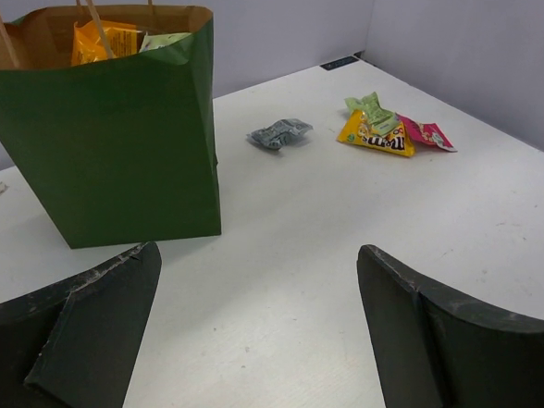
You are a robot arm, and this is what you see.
Input: What's the camera depth reading for the point at [118, 333]? Round it.
Output: 11 cm.
Input: How far is the point at [412, 256] from where the picture was taken? Round it.
Output: 50 cm.
Input: Which is nearer to us in this shot, the point at [151, 172] or the point at [366, 172]?
Output: The point at [151, 172].
Input: Tell me which of the point at [230, 87] and the point at [23, 62] sits nearer to the lens.
Output: The point at [23, 62].
Input: Depth reading at the point at [181, 108]? Round it.
Output: 36 cm.
Input: In three-dimensional space, how far apart are the point at [23, 62] and the point at [412, 256]? Round it.
Output: 52 cm.
Input: How far is the point at [181, 108] away from the point at [118, 333]? Round it.
Output: 29 cm.
